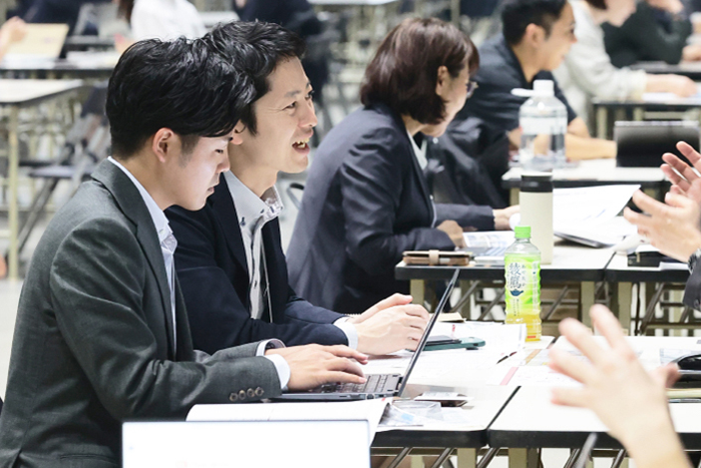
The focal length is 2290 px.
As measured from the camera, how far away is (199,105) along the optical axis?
346cm

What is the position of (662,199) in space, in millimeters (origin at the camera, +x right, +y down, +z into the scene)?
(1010, -113, 7398)

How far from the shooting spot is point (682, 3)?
672 inches

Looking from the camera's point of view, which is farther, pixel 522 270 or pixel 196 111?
pixel 522 270

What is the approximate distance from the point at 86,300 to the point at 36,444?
220 millimetres

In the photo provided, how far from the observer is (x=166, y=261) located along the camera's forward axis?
3.54 meters

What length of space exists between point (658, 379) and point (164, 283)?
1366 mm

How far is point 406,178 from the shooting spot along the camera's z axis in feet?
18.5

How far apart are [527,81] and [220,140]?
4457 mm

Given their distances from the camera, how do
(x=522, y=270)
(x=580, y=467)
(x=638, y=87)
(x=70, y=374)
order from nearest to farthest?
1. (x=580, y=467)
2. (x=70, y=374)
3. (x=522, y=270)
4. (x=638, y=87)

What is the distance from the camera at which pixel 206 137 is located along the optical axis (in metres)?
3.51

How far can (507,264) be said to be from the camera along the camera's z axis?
14.5 feet

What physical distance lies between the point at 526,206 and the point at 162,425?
2.65m

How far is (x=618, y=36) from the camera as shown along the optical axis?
1150 centimetres

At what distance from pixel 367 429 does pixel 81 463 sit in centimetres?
68

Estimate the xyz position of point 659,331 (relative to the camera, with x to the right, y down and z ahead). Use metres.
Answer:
(1.12, 0.35, 8.30)

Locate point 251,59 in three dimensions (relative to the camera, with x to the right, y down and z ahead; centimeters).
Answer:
(-19, -34, 450)

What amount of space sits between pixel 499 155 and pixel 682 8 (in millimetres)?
8093

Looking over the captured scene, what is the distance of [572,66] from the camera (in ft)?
32.0

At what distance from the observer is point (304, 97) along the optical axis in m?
4.63

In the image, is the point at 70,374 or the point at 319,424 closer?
the point at 319,424

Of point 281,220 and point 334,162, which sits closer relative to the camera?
point 334,162

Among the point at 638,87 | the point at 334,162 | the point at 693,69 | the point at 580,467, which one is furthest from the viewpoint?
the point at 693,69
